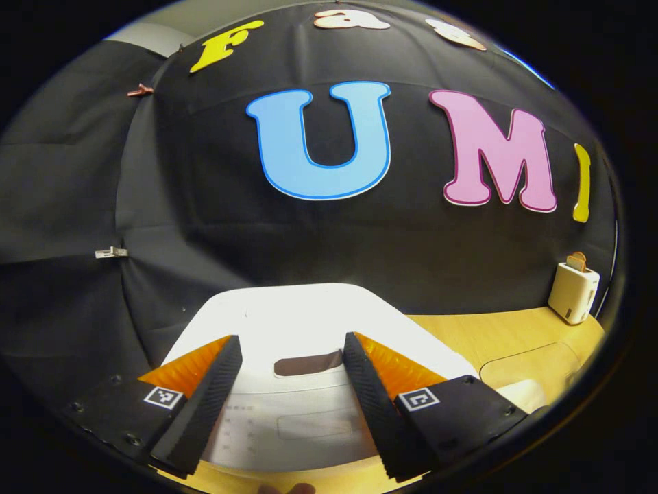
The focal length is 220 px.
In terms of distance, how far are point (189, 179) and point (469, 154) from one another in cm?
70.4

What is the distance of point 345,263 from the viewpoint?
509 mm

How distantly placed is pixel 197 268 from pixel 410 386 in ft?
2.19

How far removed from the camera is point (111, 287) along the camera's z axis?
15.68 inches

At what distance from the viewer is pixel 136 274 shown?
47.9cm

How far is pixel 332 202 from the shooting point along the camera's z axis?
454 mm

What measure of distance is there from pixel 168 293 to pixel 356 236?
0.59m

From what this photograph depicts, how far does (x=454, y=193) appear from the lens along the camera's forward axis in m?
0.40

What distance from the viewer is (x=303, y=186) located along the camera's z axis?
1.459 feet

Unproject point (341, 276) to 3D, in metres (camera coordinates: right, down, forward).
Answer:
(0.032, 0.082, 0.526)

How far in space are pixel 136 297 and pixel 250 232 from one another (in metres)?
0.46

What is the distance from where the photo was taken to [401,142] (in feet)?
1.25

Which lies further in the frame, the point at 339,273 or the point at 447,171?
the point at 339,273

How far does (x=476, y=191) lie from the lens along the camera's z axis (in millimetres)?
383

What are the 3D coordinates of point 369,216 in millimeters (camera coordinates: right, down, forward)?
(86, -73, 455)

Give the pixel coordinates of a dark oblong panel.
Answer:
[308, 362]

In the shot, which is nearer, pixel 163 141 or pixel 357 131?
pixel 357 131

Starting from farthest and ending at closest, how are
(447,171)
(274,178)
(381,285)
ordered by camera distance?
(381,285), (274,178), (447,171)
